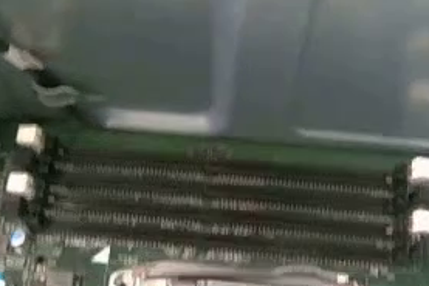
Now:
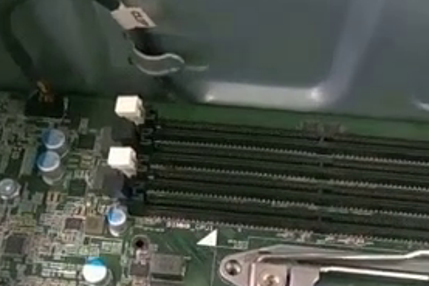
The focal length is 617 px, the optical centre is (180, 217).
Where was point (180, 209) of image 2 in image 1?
[78, 228]
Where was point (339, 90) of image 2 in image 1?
[224, 118]
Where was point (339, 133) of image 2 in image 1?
[225, 158]
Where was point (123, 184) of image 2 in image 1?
[19, 209]
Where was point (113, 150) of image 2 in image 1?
[12, 177]
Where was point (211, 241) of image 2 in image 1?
[103, 258]
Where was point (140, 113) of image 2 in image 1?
[39, 142]
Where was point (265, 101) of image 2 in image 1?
[161, 126]
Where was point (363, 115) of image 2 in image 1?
[251, 139]
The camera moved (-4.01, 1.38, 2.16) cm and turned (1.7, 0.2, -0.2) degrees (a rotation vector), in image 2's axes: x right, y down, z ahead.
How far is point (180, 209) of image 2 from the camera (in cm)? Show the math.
Match in image 1: (78, 228)
Lens distortion: small
With the camera's turn undone = (78, 228) rotated by (-1.7, -0.2, 0.2) degrees = (76, 246)
Shift in x = 76 - 180 = -104 px
Pixels from centre = 76 - 180 = -104 px
Depth = (focal length * move right - pixels from centre * move ahead) / shift = (617 * (-4.01) - (-104) * 2.16) / (-104) = (-2474.17 - (-224.64)) / (-104) = -2249.53 / (-104) = 21.6 cm
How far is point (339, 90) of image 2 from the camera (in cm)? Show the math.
Match in image 1: (224, 118)
Lens distortion: small
With the camera's turn undone = (224, 118) rotated by (-1.7, -0.2, 0.2) degrees = (222, 137)
Shift in x = 222 - 339 = -117 px
Pixels from centre = 222 - 180 = 42 px
Depth = (focal length * move right - pixels from centre * move ahead) / shift = (617 * (-4.01) - 42 * 2.16) / (-117) = (-2474.17 - 90.72) / (-117) = -2564.89 / (-117) = 21.9 cm
